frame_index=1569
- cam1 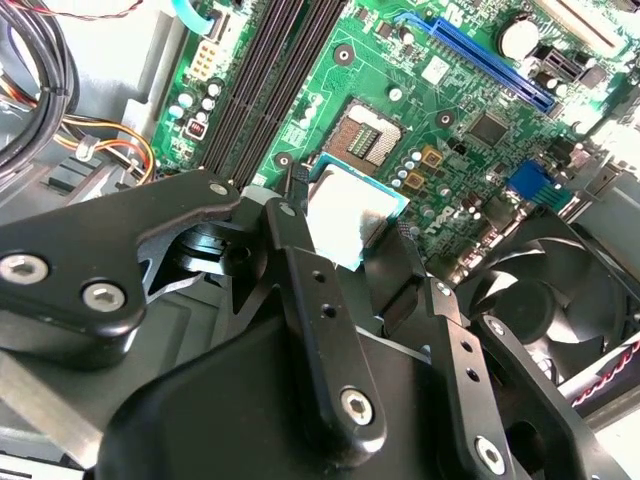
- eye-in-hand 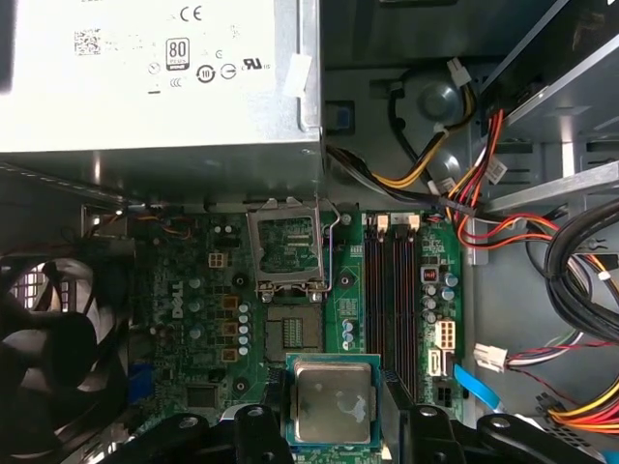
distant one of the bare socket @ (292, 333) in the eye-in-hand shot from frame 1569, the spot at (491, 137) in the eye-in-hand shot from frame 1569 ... the bare socket @ (292, 333) in the eye-in-hand shot from frame 1569
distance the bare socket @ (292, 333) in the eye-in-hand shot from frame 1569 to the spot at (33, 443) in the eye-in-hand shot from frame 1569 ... 15 centimeters
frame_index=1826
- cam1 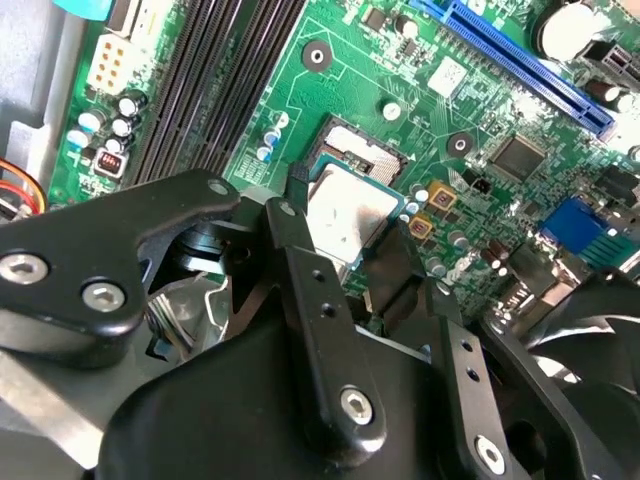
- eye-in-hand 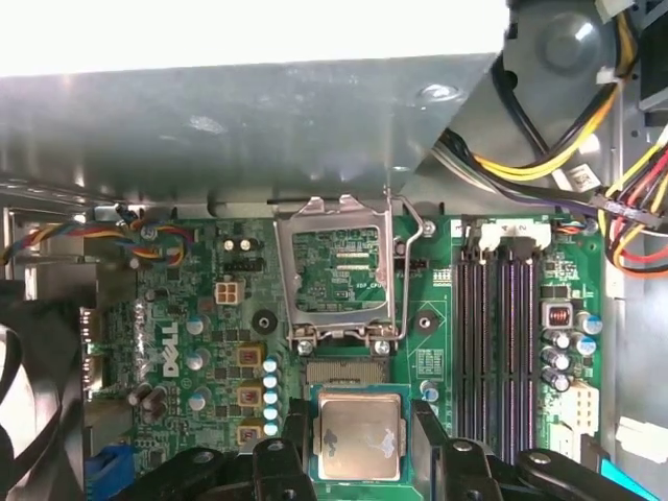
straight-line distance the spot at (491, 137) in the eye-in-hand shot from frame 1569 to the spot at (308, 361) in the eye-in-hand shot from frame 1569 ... 17 centimeters
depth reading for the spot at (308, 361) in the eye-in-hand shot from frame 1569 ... 15 centimeters
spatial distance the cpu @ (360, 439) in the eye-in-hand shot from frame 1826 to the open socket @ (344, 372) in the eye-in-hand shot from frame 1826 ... 5 centimeters
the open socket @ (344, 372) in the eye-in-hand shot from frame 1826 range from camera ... 19 centimeters
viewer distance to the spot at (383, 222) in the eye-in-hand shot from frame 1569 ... 26 centimeters
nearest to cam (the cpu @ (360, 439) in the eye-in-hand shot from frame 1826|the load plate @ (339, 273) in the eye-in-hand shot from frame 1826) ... the cpu
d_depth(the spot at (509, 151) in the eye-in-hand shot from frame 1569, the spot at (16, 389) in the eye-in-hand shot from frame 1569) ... 11 centimeters
